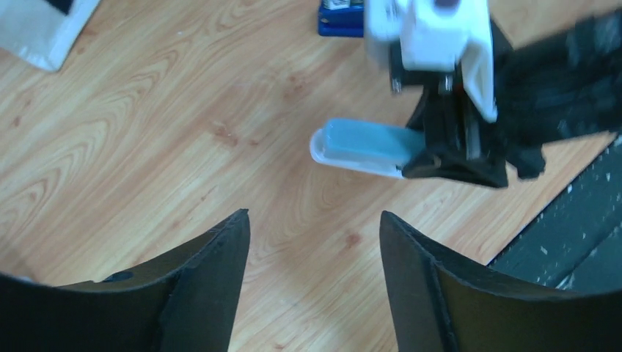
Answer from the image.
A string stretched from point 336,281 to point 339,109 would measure 0.18 metres.
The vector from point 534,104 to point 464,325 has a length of 0.13 metres.
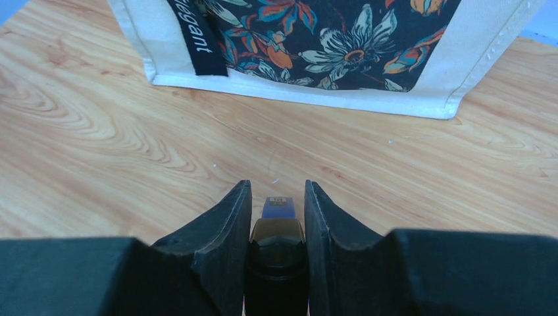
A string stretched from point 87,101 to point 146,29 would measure 0.13 metres.
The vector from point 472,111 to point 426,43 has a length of 0.13 metres.
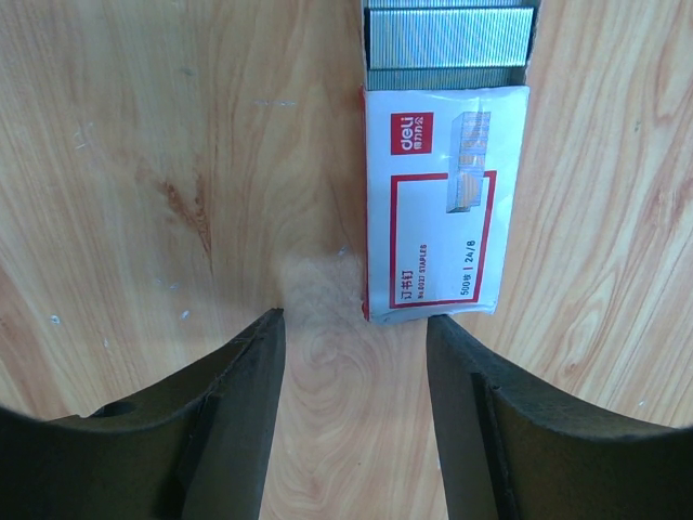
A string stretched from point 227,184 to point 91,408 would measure 0.10 metres.
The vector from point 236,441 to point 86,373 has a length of 0.10 metres.
